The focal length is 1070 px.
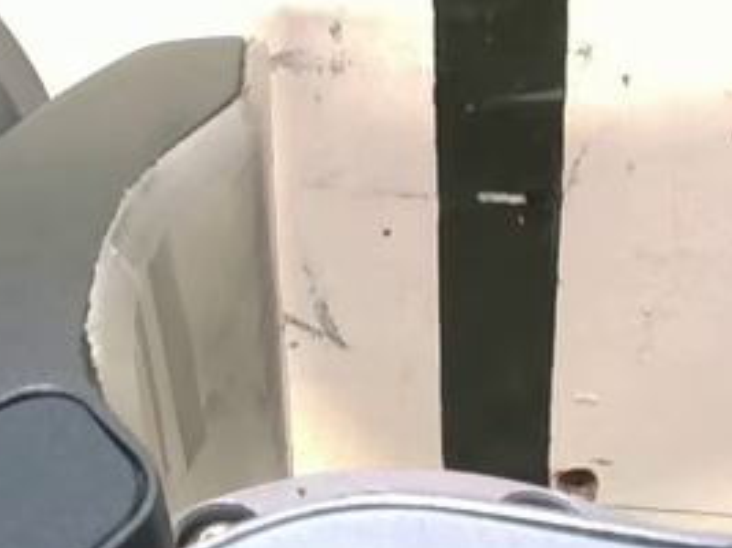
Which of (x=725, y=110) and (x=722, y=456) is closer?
(x=725, y=110)

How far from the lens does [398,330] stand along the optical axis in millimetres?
199

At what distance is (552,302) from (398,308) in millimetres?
27

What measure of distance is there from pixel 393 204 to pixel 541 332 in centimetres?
3.6

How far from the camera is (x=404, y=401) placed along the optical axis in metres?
0.209

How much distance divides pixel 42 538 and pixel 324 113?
0.388 ft

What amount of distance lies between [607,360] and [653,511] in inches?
1.53

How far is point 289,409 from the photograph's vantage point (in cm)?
21.2

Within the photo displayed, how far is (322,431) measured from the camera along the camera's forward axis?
215 millimetres

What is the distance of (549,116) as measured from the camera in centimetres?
17.1

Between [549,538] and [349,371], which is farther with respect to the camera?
[349,371]

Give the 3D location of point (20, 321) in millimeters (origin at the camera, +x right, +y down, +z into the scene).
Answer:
(-25, 4, 77)

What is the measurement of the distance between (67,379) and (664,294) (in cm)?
13.6

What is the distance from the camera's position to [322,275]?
193 mm

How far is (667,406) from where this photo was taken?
20.3 centimetres

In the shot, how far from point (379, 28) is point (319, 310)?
0.057m

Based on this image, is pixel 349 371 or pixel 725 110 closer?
pixel 725 110

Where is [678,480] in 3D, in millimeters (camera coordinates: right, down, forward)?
(58, 38, 213)

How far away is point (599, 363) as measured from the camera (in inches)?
7.82

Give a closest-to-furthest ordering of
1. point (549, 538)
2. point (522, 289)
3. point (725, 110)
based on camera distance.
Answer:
point (549, 538) < point (725, 110) < point (522, 289)

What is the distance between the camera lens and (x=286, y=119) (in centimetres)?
17.6

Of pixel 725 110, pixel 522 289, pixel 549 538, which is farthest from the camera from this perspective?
pixel 522 289

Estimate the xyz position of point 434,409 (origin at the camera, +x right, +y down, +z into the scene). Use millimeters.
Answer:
(12, 25, 209)
